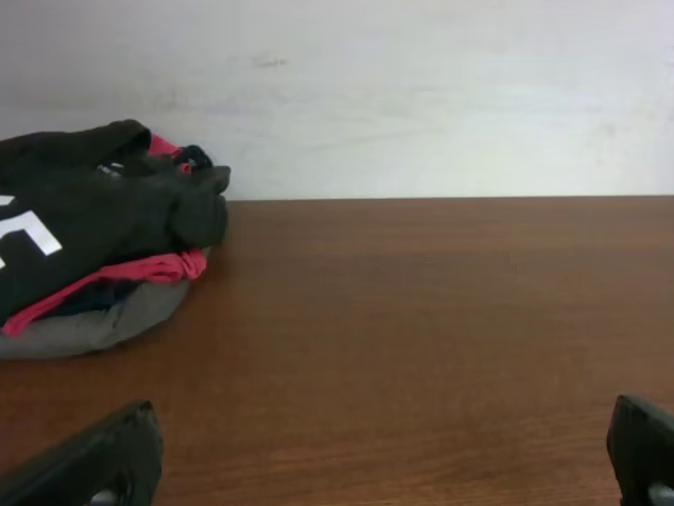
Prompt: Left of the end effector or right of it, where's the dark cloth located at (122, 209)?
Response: left

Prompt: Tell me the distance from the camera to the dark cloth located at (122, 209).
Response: approx. 0.352 m

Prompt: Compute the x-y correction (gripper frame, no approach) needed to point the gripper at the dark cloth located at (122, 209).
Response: left: 0.204 m and down: 0.049 m

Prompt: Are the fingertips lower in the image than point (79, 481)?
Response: no

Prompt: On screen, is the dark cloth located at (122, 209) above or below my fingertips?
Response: above

